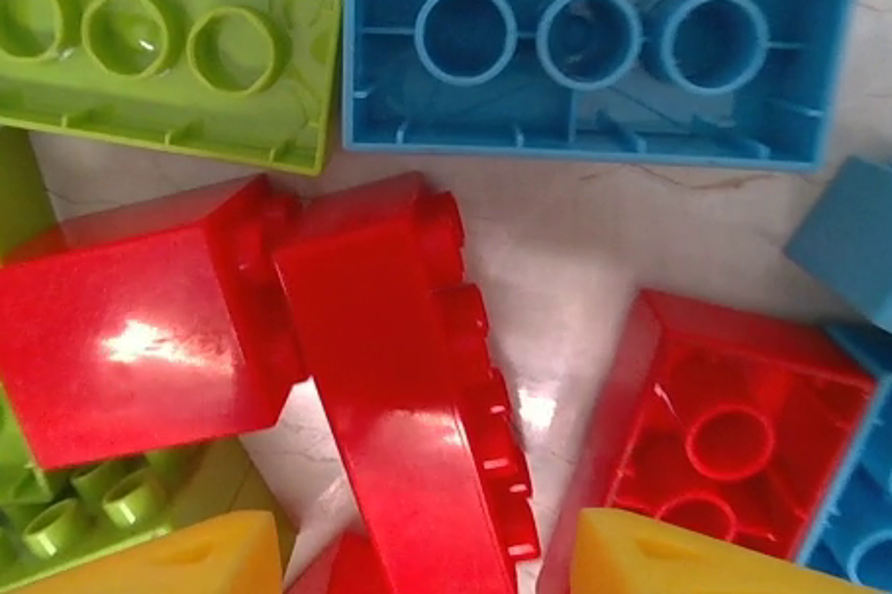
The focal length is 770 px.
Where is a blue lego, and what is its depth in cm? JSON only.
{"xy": [547, 32], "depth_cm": 10.1}
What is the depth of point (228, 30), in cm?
11.6
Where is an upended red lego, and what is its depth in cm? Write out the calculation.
Position in the image: (391, 324)
Edge pixels: (333, 424), (501, 377)
Apparent size = √((501 − 333)² + (424 − 377)²) = 174 px
True size ≈ 2.5 cm
Depth = focal length × true size ÷ apparent size = 770 × 2.5 ÷ 174 = 11.1 cm
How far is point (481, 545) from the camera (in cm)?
11.4
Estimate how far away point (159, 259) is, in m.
0.10
